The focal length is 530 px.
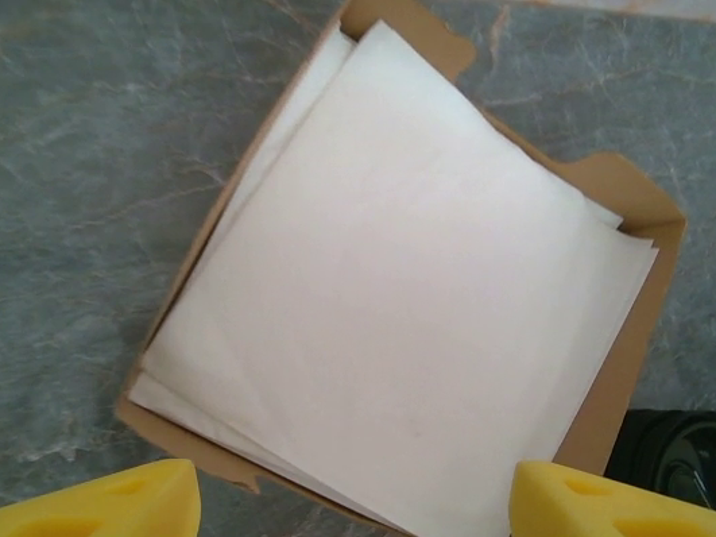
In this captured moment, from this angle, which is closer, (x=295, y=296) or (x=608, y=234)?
(x=295, y=296)

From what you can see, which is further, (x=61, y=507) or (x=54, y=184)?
(x=54, y=184)

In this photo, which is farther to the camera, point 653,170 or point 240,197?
point 653,170

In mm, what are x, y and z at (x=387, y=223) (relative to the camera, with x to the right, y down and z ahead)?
(14, -22, 256)

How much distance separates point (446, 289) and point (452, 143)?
7.5 centimetres

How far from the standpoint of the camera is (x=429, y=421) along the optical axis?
0.252 metres

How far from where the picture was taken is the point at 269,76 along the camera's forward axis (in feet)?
0.881

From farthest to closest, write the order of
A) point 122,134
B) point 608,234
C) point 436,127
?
point 608,234 > point 436,127 > point 122,134

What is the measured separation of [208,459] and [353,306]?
91 millimetres

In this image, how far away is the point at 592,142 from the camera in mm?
340

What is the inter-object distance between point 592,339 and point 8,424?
0.919 feet

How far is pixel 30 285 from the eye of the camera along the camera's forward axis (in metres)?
0.221

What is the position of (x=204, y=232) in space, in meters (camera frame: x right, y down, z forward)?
(-0.066, -0.015, 0.225)

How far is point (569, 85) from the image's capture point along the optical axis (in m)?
0.338

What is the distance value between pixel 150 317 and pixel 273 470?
3.44 inches

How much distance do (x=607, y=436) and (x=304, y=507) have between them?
0.150m

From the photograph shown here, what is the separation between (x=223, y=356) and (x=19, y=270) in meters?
0.094

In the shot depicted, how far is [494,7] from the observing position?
32.3cm

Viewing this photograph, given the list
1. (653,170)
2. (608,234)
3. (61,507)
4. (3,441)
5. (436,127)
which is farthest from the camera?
(653,170)

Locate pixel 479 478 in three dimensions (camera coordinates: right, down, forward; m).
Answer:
(0.060, 0.104, 0.259)

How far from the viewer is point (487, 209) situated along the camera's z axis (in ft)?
0.917

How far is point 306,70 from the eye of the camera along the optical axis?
0.246 m

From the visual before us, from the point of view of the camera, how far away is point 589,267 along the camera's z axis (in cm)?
29.7
